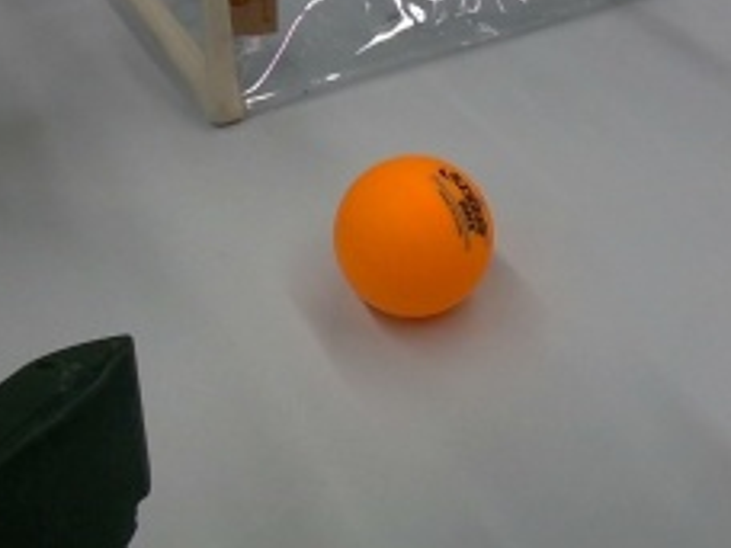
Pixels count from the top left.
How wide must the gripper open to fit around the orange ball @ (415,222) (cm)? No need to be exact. Something like 4 centimetres.
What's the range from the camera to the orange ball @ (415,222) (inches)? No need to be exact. Close to 6 inches.
